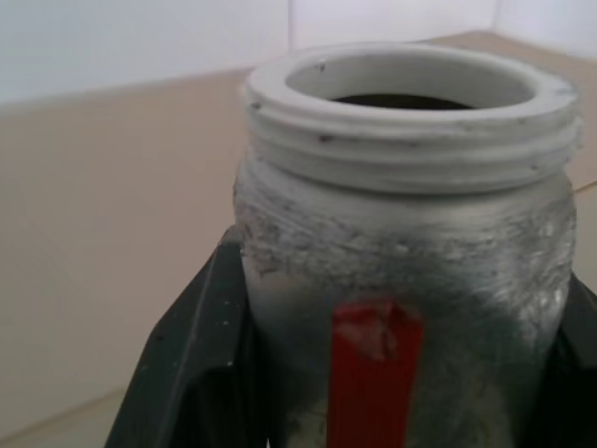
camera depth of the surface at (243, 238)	6.4 centimeters.
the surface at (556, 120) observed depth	5.3 centimeters.
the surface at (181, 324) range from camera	6.6 centimeters.
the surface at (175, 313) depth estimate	6.8 centimeters.
